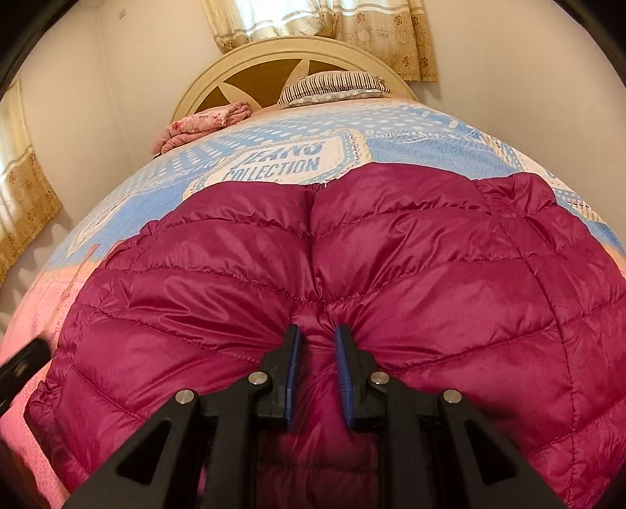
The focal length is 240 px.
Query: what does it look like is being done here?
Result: it looks like a puffy magenta jacket is being handled or folded on a bed.
Query: I'd like the distance from the camera to point column 185, row 323. A rough figure will do.
Result: 105 mm or so.
Query: Depth-wise, the bed @ column 411, row 129 or the quilted magenta puffer jacket @ column 391, row 250: which comes first?
Result: Closer: the quilted magenta puffer jacket
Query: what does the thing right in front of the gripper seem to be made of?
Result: it seems to be a thin, shiny synthetic fabric with soft padding inside.
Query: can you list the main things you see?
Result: there's a magenta quilted jacket, a bed with a blue and pink cover, a striped pillow, a folded pink cloth, a headboard, patterned curtains and black gripper jaws.
